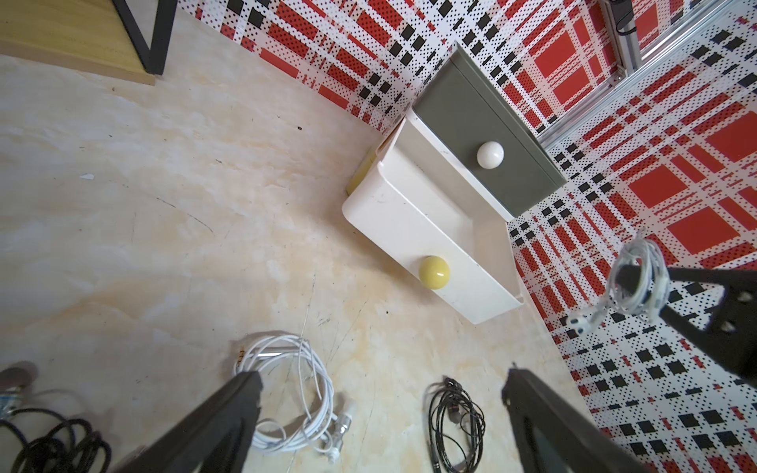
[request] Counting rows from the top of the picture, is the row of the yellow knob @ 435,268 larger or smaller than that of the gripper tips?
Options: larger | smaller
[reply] smaller
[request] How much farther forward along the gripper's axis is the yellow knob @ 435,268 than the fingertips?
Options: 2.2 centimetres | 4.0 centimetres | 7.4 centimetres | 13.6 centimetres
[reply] 13.6 centimetres
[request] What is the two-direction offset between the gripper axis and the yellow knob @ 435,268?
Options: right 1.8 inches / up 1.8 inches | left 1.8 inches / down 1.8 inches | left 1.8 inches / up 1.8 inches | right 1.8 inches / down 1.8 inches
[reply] right 1.8 inches / down 1.8 inches
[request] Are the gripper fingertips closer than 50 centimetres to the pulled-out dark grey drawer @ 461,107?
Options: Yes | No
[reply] Yes
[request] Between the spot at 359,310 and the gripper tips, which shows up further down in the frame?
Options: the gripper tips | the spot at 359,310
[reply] the gripper tips
